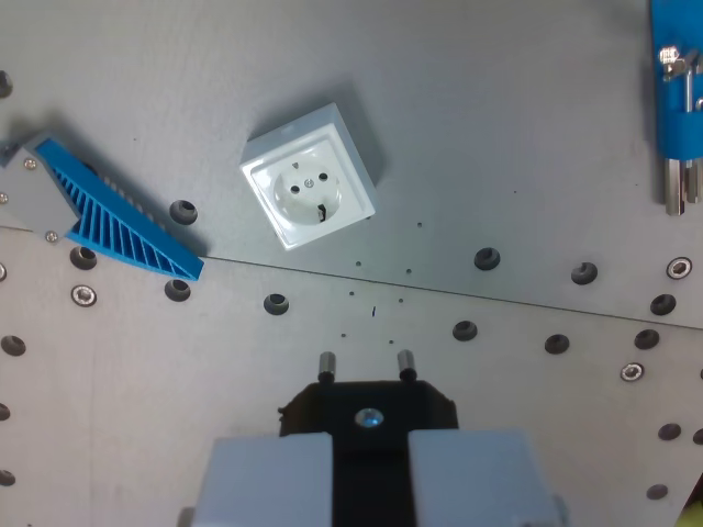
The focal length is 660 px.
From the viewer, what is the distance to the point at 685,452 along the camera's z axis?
547 mm

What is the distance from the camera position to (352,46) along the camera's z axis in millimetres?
396

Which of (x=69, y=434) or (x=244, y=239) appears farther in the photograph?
(x=69, y=434)

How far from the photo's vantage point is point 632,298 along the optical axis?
1.575 ft

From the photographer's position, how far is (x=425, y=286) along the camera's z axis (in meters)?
0.472

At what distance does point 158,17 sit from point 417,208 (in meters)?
0.194

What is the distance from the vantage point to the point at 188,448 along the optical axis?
543mm

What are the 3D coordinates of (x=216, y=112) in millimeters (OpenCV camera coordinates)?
(-78, -99, 415)

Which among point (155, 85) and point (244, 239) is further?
point (244, 239)

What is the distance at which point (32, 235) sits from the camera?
0.458m

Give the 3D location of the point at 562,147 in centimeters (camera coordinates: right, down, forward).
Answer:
(13.8, -8.0, 42.7)

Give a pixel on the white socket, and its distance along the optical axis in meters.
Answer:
(310, 178), 0.400 meters

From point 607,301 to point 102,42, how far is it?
37.2 centimetres

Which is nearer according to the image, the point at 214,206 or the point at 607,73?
the point at 607,73

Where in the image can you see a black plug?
(367,412)

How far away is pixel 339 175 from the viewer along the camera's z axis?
1.252 ft

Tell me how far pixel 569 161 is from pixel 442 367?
0.574 feet

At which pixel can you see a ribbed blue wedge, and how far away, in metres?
(115, 209), 0.420 metres

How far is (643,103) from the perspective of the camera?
415mm

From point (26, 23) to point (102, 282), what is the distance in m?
0.171

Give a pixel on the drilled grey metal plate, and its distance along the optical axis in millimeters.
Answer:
(527, 143), 425 millimeters
